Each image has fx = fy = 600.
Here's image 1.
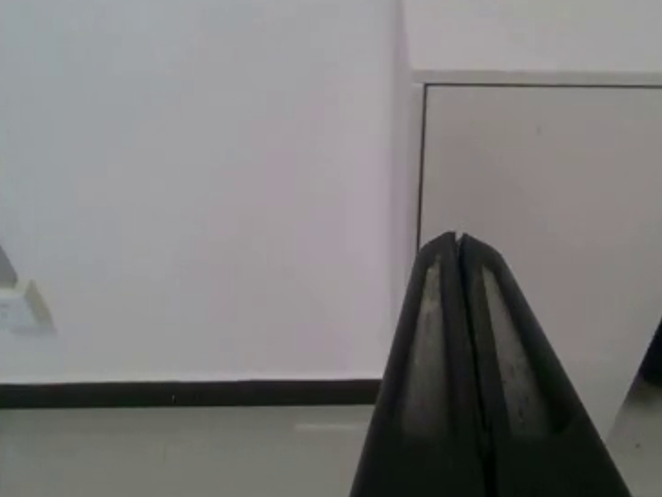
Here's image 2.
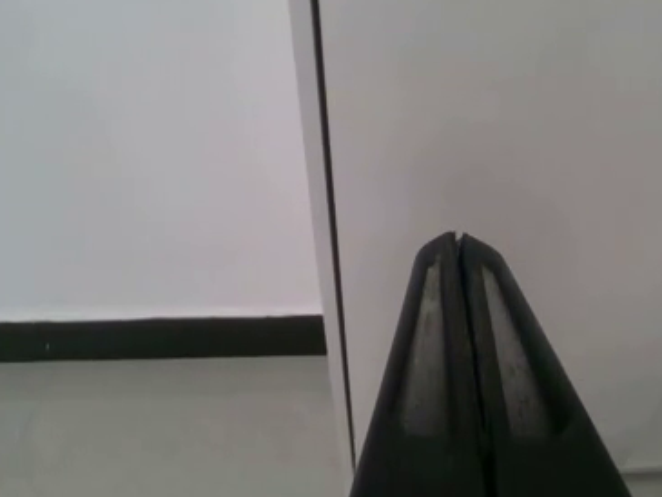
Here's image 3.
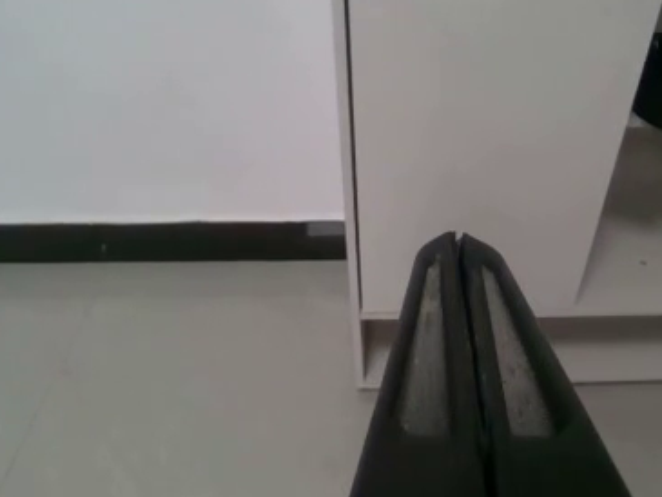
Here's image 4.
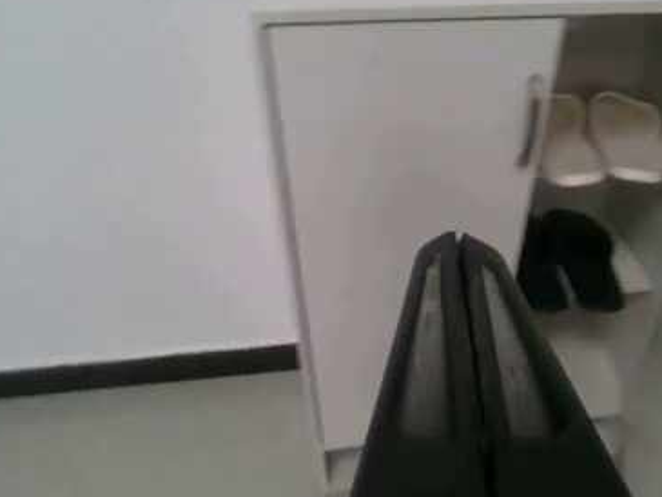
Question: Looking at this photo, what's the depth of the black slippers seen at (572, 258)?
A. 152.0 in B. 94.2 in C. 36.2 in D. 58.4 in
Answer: C. 36.2 in

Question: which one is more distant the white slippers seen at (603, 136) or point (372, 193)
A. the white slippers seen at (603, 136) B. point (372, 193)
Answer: A. the white slippers seen at (603, 136)

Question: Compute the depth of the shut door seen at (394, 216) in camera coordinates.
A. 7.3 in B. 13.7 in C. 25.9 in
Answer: C. 25.9 in

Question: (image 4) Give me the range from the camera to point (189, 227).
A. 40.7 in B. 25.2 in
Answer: A. 40.7 in

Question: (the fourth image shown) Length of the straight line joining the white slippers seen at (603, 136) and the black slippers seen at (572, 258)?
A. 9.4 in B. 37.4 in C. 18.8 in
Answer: A. 9.4 in

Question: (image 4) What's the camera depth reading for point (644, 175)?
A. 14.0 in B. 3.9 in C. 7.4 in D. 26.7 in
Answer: D. 26.7 in

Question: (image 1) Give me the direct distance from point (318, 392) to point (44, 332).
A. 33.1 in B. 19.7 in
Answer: B. 19.7 in

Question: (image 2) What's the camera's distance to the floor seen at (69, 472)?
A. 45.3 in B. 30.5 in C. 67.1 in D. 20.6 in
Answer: B. 30.5 in

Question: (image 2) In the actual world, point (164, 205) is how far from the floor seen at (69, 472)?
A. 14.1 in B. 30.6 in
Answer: A. 14.1 in

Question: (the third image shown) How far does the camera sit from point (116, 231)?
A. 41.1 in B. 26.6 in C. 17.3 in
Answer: A. 41.1 in

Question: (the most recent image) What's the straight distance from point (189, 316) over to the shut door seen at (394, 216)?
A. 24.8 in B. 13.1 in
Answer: A. 24.8 in

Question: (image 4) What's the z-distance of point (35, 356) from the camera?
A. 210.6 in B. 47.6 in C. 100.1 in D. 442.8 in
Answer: B. 47.6 in

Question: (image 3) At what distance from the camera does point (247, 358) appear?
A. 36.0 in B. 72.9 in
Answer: A. 36.0 in

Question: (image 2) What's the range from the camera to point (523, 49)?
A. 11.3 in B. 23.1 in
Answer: A. 11.3 in

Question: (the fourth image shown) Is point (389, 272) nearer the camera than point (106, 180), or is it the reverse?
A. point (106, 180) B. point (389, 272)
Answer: B. point (389, 272)

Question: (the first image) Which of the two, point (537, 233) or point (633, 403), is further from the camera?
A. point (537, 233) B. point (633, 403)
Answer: B. point (633, 403)

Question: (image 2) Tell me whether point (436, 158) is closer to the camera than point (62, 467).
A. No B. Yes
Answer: B. Yes

